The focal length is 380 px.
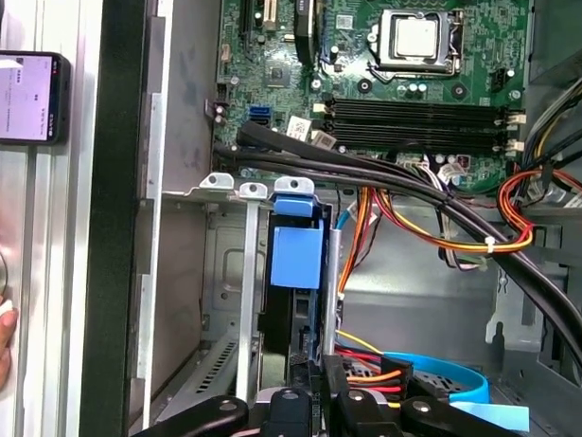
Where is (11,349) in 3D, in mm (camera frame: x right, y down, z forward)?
(-254, 119, 338)

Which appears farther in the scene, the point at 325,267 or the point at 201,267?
the point at 201,267

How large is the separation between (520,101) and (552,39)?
1.84 inches

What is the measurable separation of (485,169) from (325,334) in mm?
207

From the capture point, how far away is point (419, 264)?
1.032ft

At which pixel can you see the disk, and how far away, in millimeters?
(293,265), 163 millimeters

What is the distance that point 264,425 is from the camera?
94 mm

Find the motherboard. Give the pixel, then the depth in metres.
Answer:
(408, 83), 0.298 metres

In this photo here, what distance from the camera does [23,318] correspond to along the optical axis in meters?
0.339

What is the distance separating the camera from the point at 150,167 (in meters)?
0.157

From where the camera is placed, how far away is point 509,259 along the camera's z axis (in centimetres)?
21.6

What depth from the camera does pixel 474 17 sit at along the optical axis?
296mm

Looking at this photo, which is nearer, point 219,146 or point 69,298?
point 219,146

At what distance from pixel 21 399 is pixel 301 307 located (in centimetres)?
32.5

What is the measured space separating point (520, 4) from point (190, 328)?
0.361 m

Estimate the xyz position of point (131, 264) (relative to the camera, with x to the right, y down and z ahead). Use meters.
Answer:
(-0.065, 0.019, 0.152)

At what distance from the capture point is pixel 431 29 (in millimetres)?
294

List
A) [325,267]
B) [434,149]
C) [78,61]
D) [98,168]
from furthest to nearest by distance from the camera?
[78,61] > [434,149] > [325,267] > [98,168]

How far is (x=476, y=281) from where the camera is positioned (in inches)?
12.26
